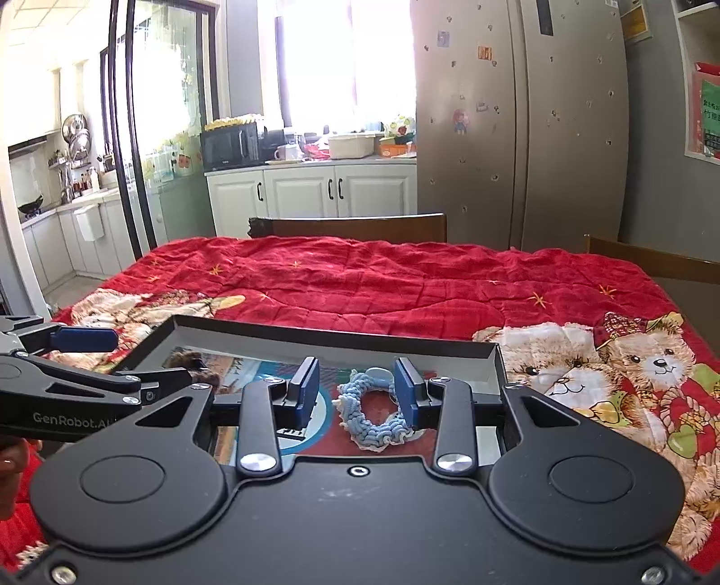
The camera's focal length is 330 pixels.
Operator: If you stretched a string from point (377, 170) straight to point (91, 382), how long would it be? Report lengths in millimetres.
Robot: 1703
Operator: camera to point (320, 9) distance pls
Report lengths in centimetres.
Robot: 173
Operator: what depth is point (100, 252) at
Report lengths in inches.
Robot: 93
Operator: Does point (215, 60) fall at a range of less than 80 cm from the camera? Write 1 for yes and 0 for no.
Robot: 0
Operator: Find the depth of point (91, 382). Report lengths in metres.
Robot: 0.11
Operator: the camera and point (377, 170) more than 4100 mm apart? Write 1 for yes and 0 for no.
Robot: 0
